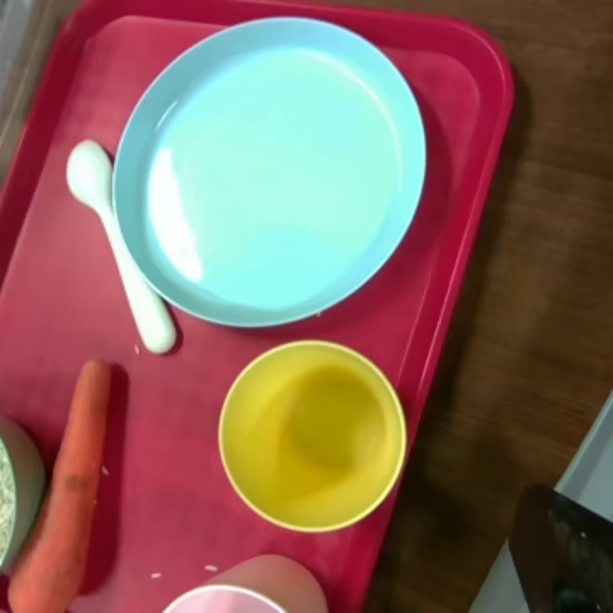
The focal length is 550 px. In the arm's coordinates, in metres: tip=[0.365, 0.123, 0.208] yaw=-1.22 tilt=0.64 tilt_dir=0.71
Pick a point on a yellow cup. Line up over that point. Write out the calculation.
Yellow cup: pixel (310, 431)
Going straight down, the gripper lands at: (346, 435)
Offset right in the image ≈ -0.019 m
Offset up in the image ≈ 0.001 m
Image right, in the arm's axes = (cos(yaw), sin(yaw)) = (cos(-1.22), sin(-1.22)) = (0.344, -0.939)
Image up, in the arm's axes = (-sin(yaw), cos(yaw)) = (0.939, 0.344)
Move = offset right × image right + offset up × image up = -0.019 × (0.344, -0.939) + 0.001 × (0.939, 0.344) = (-0.006, 0.018) m
Goal = tip + move = (0.365, 0.123) + (-0.006, 0.018) = (0.359, 0.141) m
Length of the move = √((-0.006)² + 0.018²) = 0.019 m
Lined up before the move (within 0.02 m)? 0.019 < 0.02, so yes
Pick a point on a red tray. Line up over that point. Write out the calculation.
Red tray: pixel (45, 315)
Going straight down, the gripper lands at: (346, 435)
Offset right in the image ≈ -0.198 m
Offset up in the image ≈ 0.070 m
Image right, in the arm's axes = (cos(yaw), sin(yaw)) = (cos(-1.22), sin(-1.22)) = (0.344, -0.939)
Image up, in the arm's axes = (-sin(yaw), cos(yaw)) = (0.939, 0.344)
Move = offset right × image right + offset up × image up = -0.198 × (0.344, -0.939) + 0.070 × (0.939, 0.344) = (-0.002, 0.210) m
Goal = tip + move = (0.365, 0.123) + (-0.002, 0.210) = (0.363, 0.333) m
Length of the move = √((-0.002)² + 0.210²) = 0.210 m
Lined up before the move (within 0.02 m)? 0.210 ≥ 0.02, so no
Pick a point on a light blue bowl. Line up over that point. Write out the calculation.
Light blue bowl: pixel (269, 177)
Going straight down, the gripper lands at: (346, 435)
Offset right in the image ≈ -0.044 m
Offset up in the image ≈ 0.148 m
Image right, in the arm's axes = (cos(yaw), sin(yaw)) = (cos(-1.22), sin(-1.22)) = (0.344, -0.939)
Image up, in the arm's axes = (-sin(yaw), cos(yaw)) = (0.939, 0.344)
Move = offset right × image right + offset up × image up = -0.044 × (0.344, -0.939) + 0.148 × (0.939, 0.344) = (0.124, 0.092) m
Goal = tip + move = (0.365, 0.123) + (0.124, 0.092) = (0.489, 0.215) m
Length of the move = √(0.124² + 0.092²) = 0.154 m
Lined up before the move (within 0.02 m)? 0.154 ≥ 0.02, so no
